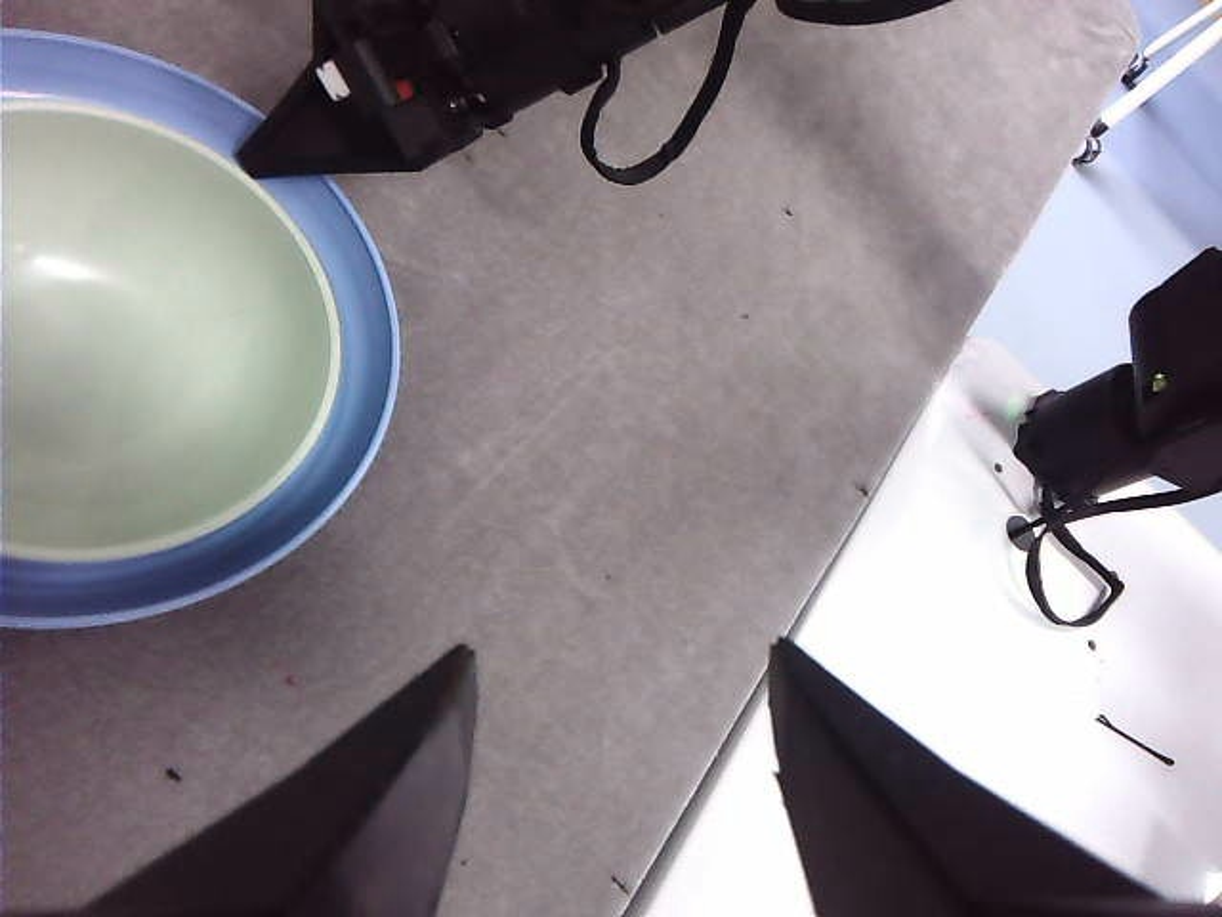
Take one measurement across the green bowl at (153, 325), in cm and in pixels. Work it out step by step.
Actual size ~ 13.4 cm
Edges: (169, 130), (169, 547)
Size in the image = 547 - 130 = 417 px
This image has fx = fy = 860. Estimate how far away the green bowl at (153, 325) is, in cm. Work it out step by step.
Depth = focal length * actual size / size in the image = 860 * 13.4 / 417 = 27.6 cm
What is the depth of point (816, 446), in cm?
43.7
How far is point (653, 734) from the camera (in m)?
0.349
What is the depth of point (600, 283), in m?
0.411
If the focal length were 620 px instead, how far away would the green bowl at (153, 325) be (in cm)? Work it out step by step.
Depth = focal length * actual size / size in the image = 620 * 13.4 / 417 = 19.9 cm
